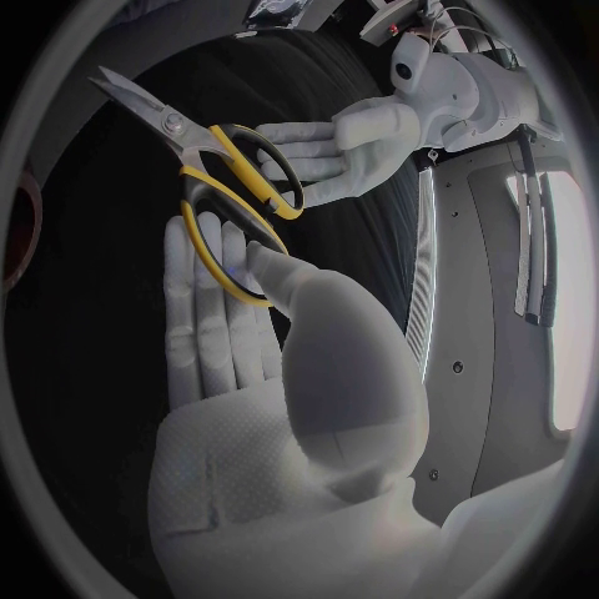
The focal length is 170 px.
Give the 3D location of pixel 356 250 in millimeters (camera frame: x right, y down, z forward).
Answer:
(356, -225, 924)

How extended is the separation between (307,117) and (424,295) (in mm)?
1516

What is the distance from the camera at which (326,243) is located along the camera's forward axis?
0.778 meters

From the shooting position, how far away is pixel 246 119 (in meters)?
0.536

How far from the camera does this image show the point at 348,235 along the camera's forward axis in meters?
0.885

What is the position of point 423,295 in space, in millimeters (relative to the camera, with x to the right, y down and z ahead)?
(1223, -25, 1324)

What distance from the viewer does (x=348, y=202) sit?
2.938 feet

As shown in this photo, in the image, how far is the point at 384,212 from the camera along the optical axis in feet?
3.841

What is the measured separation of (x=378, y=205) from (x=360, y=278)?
57.2cm

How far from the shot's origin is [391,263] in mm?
1200

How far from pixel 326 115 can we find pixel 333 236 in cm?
68.0

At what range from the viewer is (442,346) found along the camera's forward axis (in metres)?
1.004

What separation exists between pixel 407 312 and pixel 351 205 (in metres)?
1.034

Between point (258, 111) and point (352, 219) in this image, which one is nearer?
point (258, 111)

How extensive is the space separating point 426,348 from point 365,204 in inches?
41.08

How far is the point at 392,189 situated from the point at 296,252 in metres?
1.296

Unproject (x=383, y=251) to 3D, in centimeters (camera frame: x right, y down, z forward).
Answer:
(65.8, -28.0, 112.8)

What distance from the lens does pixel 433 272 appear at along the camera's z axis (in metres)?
1.326

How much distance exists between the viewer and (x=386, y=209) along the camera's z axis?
118.8cm
